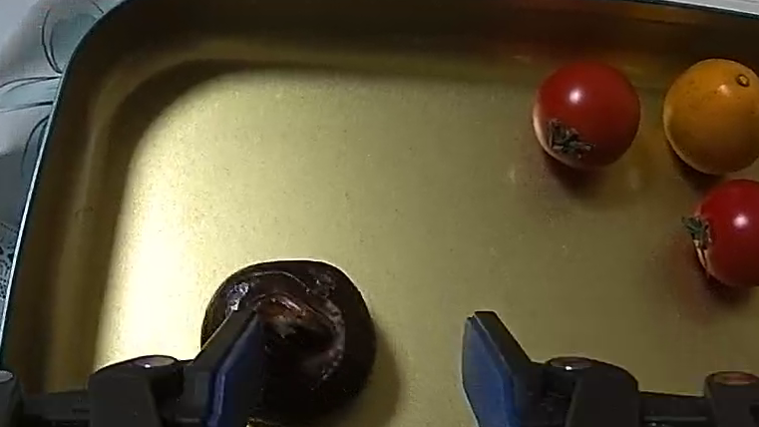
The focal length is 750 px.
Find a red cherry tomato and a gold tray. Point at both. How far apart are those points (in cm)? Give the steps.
Red cherry tomato: pixel (585, 110), depth ≈ 21.5 cm
Gold tray: pixel (230, 123), depth ≈ 23.4 cm
Gap across the image ≈ 10.8 cm
Depth gap = 23.4 − 21.5 = 1.9 cm
Total distance = √(gap across the image² + depth gap²) = √(10.8² + 1.9²) = 11.0 cm
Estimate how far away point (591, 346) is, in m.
0.207
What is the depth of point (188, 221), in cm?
21.8
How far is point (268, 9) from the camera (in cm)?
23.2
